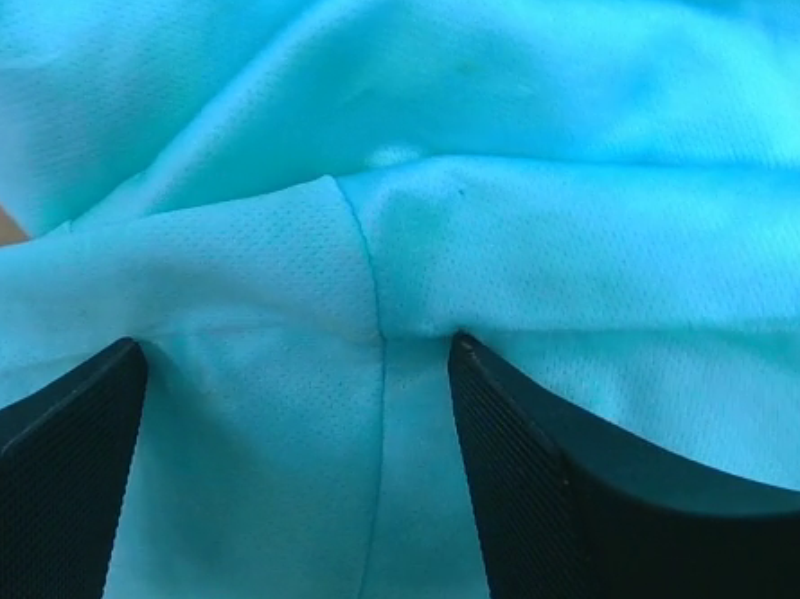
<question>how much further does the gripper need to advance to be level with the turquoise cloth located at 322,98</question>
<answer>About 3.0 cm, forward only.</answer>
